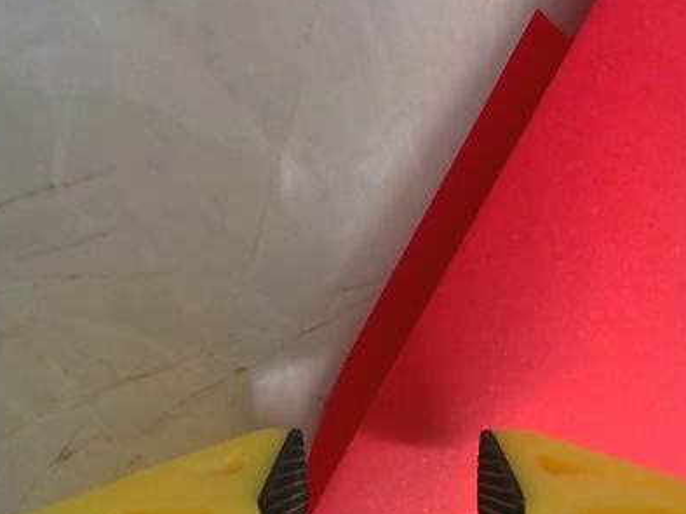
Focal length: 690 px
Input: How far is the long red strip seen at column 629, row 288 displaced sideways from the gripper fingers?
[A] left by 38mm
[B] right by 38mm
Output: B
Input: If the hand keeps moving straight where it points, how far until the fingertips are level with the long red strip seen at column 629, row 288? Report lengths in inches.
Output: 0.9in
